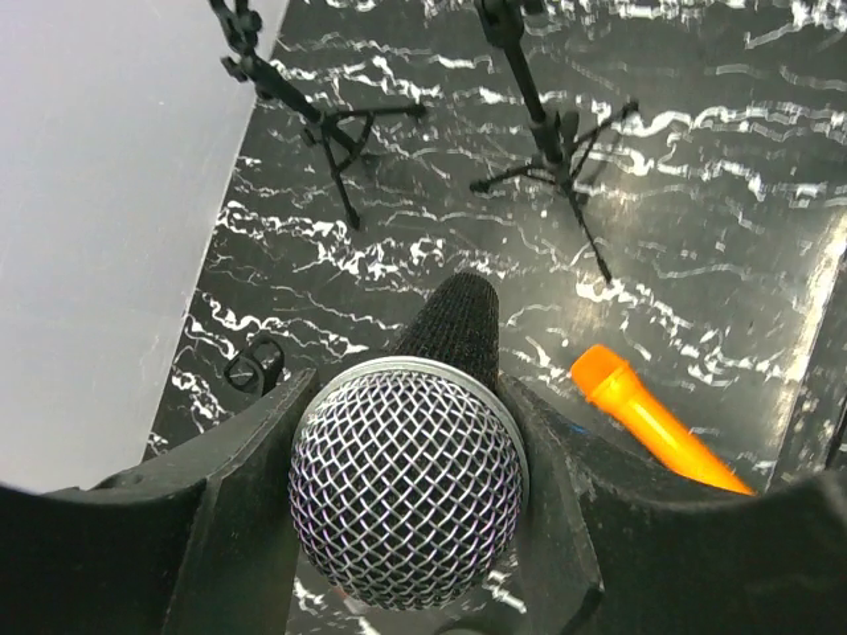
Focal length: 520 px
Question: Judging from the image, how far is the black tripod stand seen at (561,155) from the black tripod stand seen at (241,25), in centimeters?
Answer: about 29.5 cm

